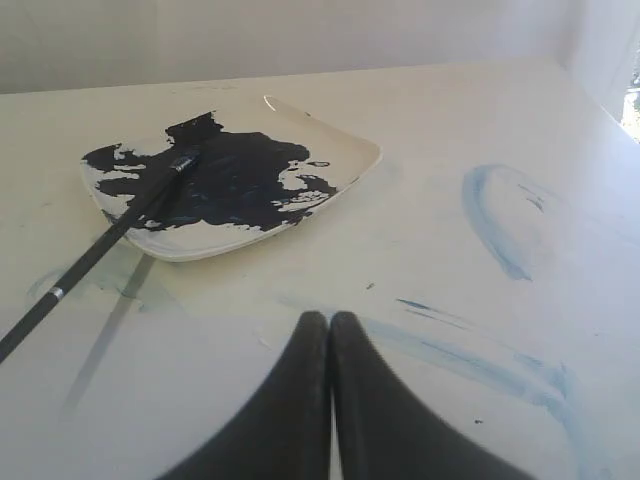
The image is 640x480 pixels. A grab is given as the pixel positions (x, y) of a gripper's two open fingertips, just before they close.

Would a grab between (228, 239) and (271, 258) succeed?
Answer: No

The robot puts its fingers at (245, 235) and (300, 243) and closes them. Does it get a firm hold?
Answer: No

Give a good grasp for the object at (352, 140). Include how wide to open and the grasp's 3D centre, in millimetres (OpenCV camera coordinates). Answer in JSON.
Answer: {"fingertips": [[72, 216], [129, 194]], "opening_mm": 51, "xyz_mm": [-195, -12, 445]}

